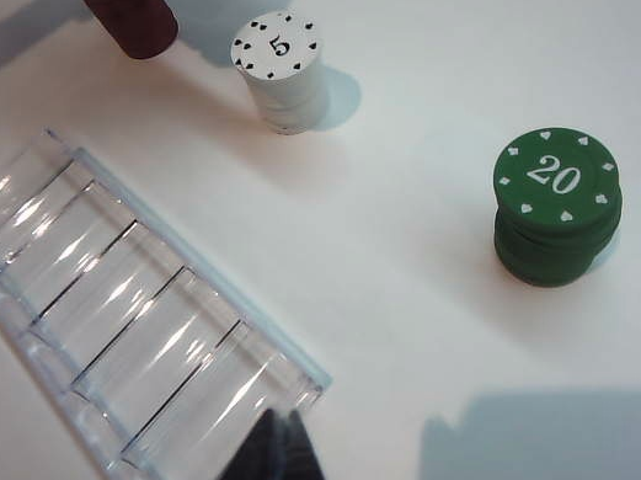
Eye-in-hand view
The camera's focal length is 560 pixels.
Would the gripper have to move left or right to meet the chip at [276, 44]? Left
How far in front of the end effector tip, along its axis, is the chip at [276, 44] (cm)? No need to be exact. 19 cm
